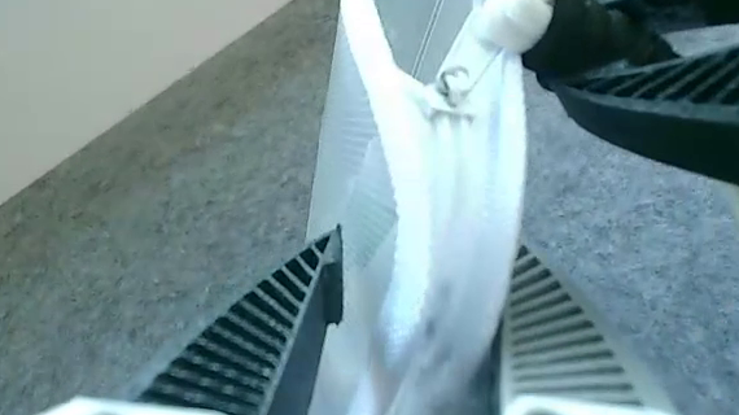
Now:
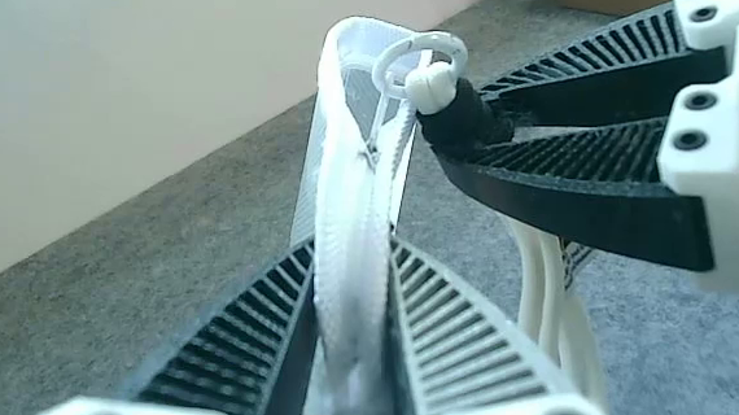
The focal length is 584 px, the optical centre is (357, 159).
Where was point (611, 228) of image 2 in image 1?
moved
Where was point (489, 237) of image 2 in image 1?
hidden
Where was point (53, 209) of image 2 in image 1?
[63, 123]
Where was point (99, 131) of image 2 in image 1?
[96, 38]
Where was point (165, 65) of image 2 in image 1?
out of view
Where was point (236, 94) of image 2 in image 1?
out of view
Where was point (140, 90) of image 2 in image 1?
out of view
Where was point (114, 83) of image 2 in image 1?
out of view
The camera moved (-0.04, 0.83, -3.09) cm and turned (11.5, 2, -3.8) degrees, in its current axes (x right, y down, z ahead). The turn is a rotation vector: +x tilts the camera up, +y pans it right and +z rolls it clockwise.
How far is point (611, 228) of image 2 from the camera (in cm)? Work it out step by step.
In image 1: it moved, so can't triangulate
Depth by eye ≈ 12.4 cm
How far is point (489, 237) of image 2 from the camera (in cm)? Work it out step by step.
In image 1: hidden, so can't triangulate
Depth by eye ≈ 39.6 cm
